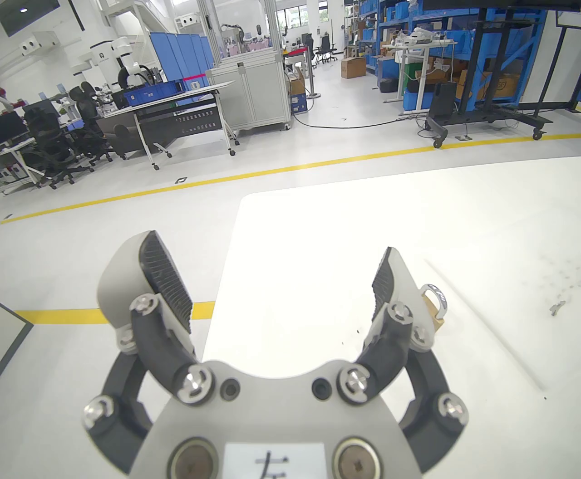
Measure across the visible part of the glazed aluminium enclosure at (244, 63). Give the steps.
Real size ≈ 83.7 cm
Edges: (213, 67), (283, 59)
Size in the image = sqrt((283 - 213)^2 + (67 - 59)^2) = 70 px
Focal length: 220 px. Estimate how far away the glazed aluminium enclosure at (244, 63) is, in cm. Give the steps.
Depth = focal length * real size / size in the image = 220 * 83.7 / 70 = 263.1 cm
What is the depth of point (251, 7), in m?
2.391
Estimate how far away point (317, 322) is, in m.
0.292
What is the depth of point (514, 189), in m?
0.398
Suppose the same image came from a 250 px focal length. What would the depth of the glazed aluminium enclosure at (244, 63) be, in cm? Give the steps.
Depth = focal length * real size / size in the image = 250 * 83.7 / 70 = 298.9 cm
